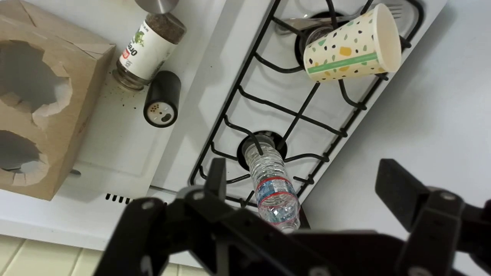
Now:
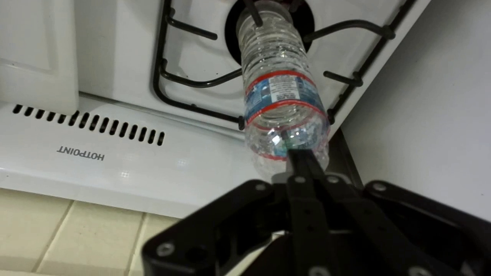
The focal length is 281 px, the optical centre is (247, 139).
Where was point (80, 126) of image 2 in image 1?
hidden
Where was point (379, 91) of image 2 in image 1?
[323, 182]
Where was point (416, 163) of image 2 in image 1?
[345, 228]
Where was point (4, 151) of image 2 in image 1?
[103, 225]
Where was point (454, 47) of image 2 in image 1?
[359, 165]
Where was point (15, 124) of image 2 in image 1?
[104, 206]
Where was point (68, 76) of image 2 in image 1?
[149, 178]
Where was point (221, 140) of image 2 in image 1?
hidden
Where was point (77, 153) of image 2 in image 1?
hidden
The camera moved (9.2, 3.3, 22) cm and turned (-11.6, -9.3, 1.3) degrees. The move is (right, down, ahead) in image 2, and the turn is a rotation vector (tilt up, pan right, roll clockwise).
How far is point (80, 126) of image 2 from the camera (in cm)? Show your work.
In image 1: hidden, so can't triangulate
Depth by eye ≈ 32.6 cm
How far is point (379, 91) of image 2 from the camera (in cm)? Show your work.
In image 1: (323, 182)
Lens distortion: small
Corrected for the turn = (323, 182) rotated by (11.6, 9.3, -1.3) degrees = (374, 123)
Disparity in y = 123 − 91 = 32 px
Pixels from centre = 123 − 139 = -16 px
Depth = (focal length × move down − pixels from centre × move ahead) / disparity = (281 × 3.3 − (-16) × 22) / 32 = (927.3 − (-352)) / 32 = 1279.3 / 32 = 40.0 cm
